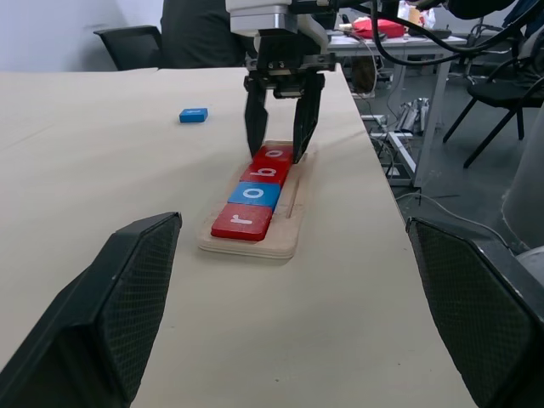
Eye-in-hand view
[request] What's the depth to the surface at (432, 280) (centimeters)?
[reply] 8.9 cm
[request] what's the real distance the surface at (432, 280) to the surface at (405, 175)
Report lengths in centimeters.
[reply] 142.6 cm
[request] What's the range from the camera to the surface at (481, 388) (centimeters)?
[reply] 6.8 cm
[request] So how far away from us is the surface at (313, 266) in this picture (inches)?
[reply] 8.2 in
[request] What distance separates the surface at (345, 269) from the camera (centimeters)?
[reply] 20.5 cm
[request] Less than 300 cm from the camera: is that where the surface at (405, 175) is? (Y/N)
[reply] Y
